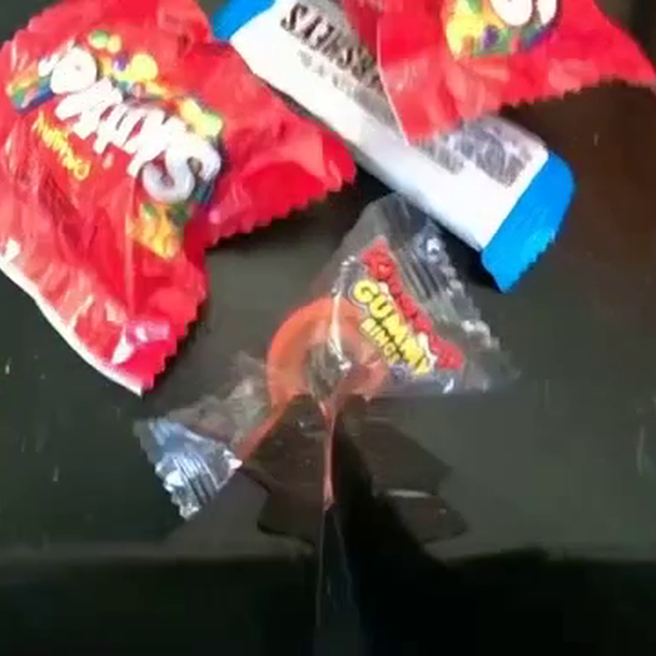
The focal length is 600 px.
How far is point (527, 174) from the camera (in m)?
0.126
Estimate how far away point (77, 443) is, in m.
0.113
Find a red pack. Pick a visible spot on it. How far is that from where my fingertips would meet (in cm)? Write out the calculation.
Where the fingertips would meet: at (328, 426), depth ≈ 10.9 cm
Red pack: at (108, 148), depth ≈ 11.2 cm
Ahead = object depth − fingertip depth = 11.2 − 10.9 = 0.3 cm
Right of the fingertips ≈ -4.1 cm
Down from the fingertips ≈ -5.2 cm
Straight-line distance = √(ahead² + right² + down²) = √(0.3² + (-4.1)² + (-5.2)²) = 6.6 cm
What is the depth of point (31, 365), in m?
0.116
